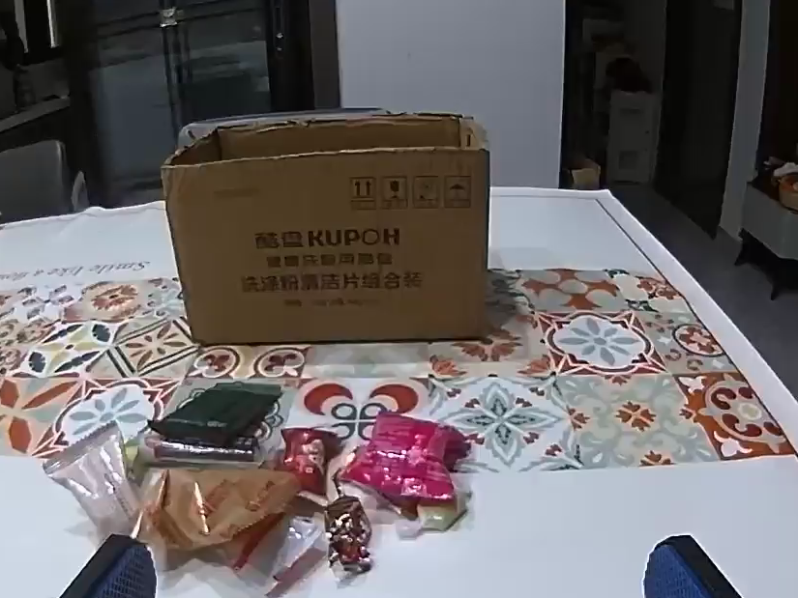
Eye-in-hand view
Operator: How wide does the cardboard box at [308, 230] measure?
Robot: 22.9 cm
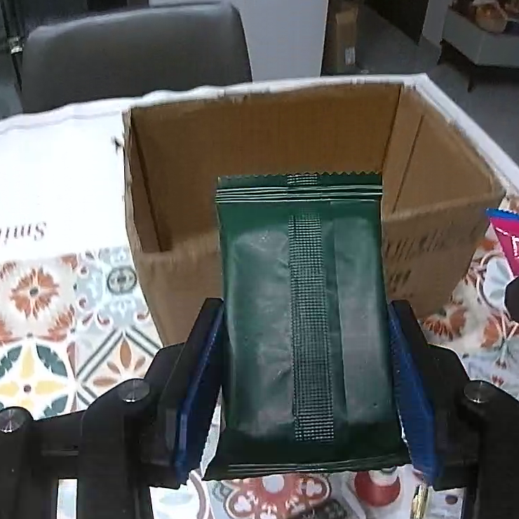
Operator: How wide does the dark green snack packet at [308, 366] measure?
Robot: 4.2 cm
